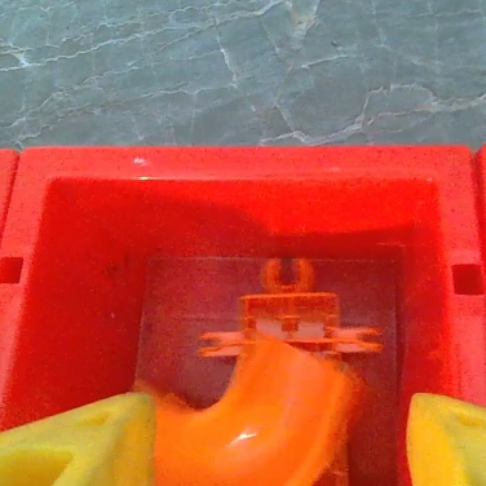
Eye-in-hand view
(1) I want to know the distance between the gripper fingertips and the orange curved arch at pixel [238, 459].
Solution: 2.1 inches
